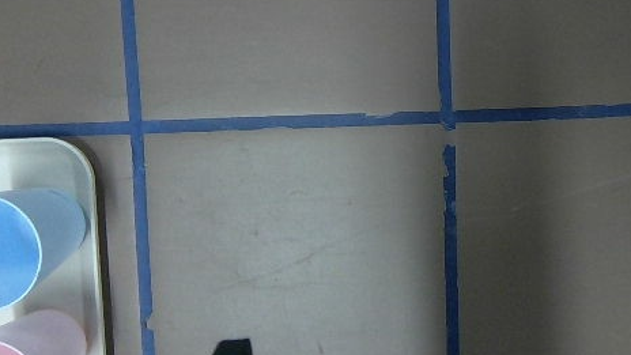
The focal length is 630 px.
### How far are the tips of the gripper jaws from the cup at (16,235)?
About 43.1 cm.

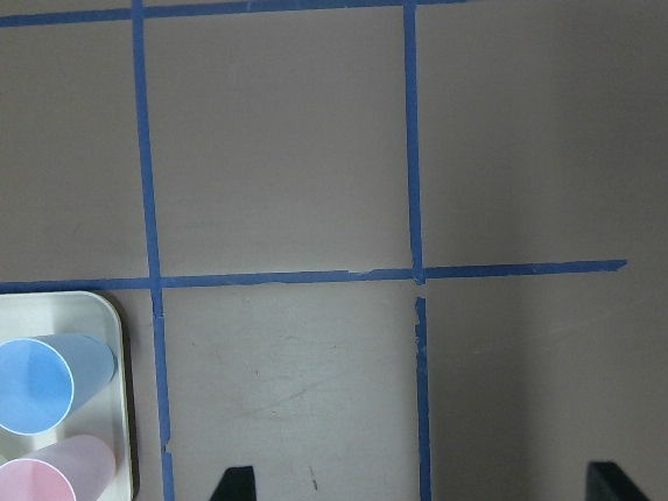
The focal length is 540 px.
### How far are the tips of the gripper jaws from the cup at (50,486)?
About 43.4 cm.

